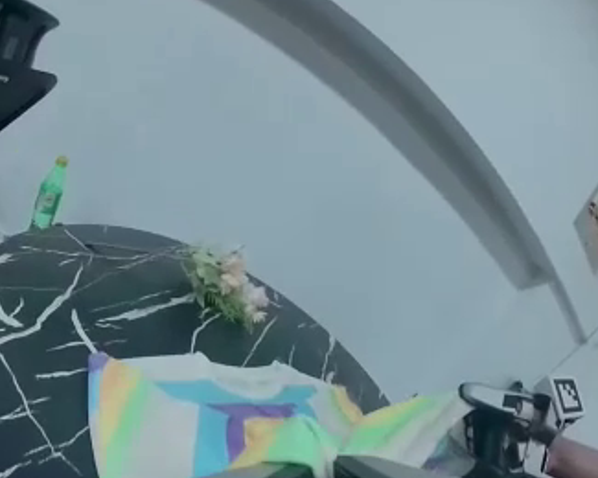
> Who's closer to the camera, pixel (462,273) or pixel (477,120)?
pixel (477,120)
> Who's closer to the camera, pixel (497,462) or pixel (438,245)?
pixel (497,462)
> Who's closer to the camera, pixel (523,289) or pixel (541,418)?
pixel (541,418)
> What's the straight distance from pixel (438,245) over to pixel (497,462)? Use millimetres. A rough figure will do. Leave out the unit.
922
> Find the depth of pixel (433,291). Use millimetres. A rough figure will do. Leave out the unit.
1110
